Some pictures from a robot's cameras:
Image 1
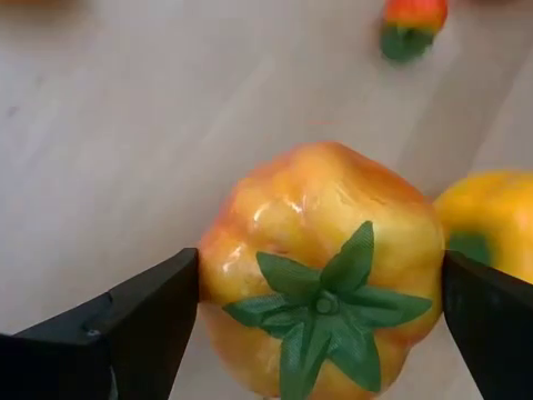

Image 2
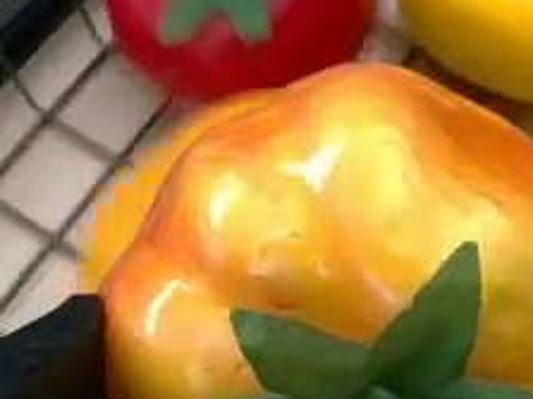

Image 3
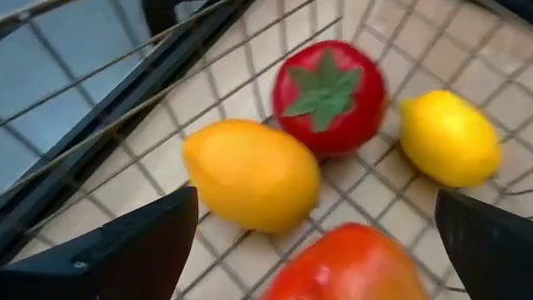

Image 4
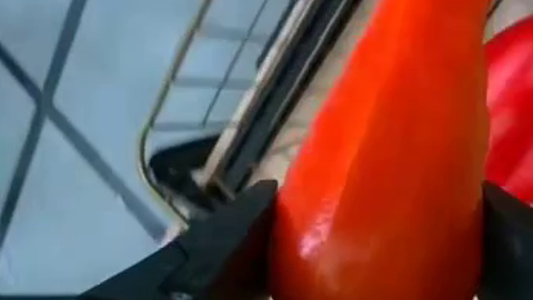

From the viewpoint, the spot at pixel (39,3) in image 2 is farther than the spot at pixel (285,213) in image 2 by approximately 0.135 meters.
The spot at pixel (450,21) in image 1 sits 0.228 meters from the camera.
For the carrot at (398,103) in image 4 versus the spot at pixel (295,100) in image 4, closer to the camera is the carrot at (398,103) in image 4.
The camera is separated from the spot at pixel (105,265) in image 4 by 1.875 meters.
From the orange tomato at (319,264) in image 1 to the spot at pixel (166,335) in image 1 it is 0.040 meters.
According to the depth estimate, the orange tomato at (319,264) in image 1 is 0.089 meters from the camera.
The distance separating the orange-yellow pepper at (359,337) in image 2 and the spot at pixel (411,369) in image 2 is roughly 0.008 meters.
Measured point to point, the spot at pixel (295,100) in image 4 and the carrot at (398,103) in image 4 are 0.262 meters apart.
